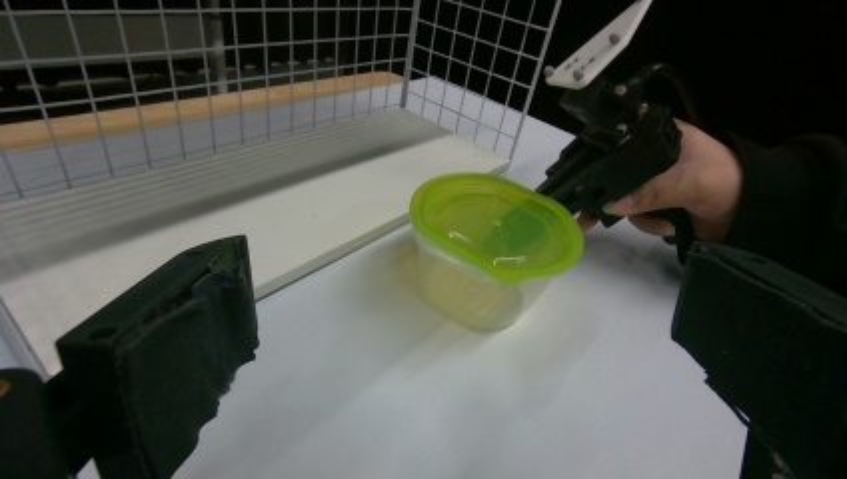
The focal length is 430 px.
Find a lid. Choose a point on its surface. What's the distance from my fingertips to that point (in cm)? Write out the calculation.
Where the fingertips would meet: pixel (462, 264), depth ≈ 11.2 cm
Lid: pixel (496, 224), depth ≈ 28.8 cm
Forward = object depth - fingertip depth = 28.8 - 11.2 = 17.6 cm
Right of the fingertips ≈ 3.9 cm
Down from the fingertips ≈ -1.6 cm
Total distance = sqrt(forward^2 + right^2 + down^2) = sqrt(17.6^2 + 3.9^2 + (-1.6)^2) = 18.1 cm
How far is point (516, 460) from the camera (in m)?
0.204
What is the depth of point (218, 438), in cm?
18.8
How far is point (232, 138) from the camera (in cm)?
39.3
